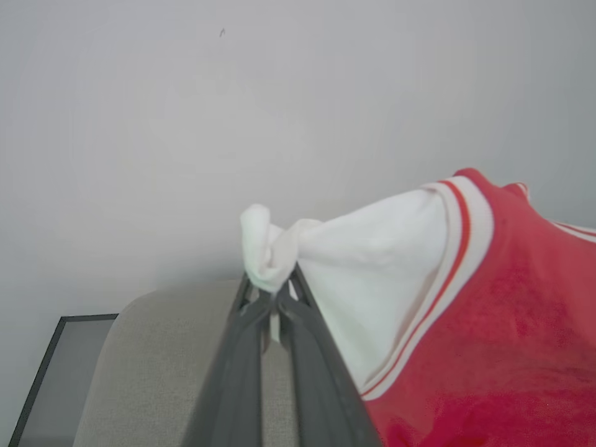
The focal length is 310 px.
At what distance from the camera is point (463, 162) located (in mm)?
491

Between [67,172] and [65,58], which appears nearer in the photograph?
[65,58]

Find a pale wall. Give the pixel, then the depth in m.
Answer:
[95,124], 0.389 m

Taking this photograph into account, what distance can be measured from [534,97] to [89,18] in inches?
22.28

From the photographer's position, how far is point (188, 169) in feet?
1.49

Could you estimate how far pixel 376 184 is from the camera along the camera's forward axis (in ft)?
1.68

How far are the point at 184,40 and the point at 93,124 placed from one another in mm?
178

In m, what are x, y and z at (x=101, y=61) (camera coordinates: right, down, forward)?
(-0.235, -0.195, 0.336)

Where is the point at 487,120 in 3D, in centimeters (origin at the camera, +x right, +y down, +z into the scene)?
(26.7, -14.7, 43.9)

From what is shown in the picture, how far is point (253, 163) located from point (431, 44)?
0.28m

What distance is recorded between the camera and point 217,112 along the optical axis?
39.6 centimetres

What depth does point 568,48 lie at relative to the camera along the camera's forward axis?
0.38 m

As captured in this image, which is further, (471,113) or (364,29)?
(471,113)

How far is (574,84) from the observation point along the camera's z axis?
1.346ft

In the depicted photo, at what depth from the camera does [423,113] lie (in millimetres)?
424

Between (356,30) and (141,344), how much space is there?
1.600 feet

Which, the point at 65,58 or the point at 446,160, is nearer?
the point at 65,58

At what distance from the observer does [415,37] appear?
35.2 cm
